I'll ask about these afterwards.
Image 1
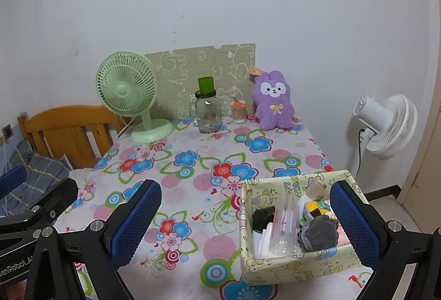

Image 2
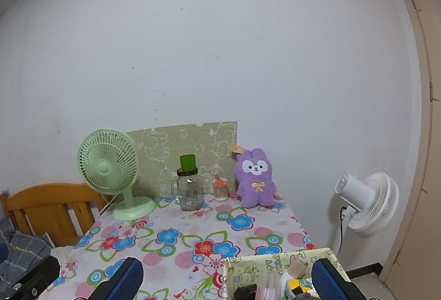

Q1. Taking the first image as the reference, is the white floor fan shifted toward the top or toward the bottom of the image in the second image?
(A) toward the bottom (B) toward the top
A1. (A) toward the bottom

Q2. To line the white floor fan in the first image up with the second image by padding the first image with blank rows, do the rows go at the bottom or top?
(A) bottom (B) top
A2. (B) top

